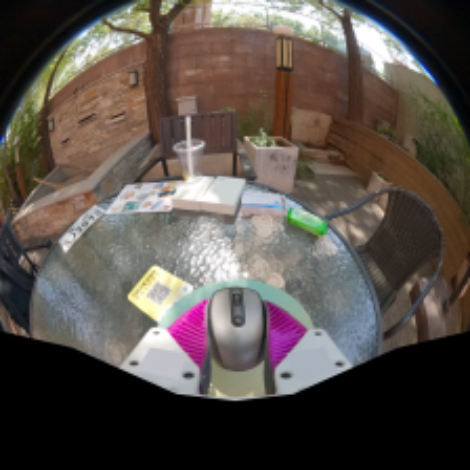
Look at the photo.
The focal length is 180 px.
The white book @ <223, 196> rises 0.03 m from the table.
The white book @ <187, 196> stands 0.03 m high.
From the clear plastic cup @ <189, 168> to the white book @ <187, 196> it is 0.12 m.
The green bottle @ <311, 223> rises 0.02 m from the table.
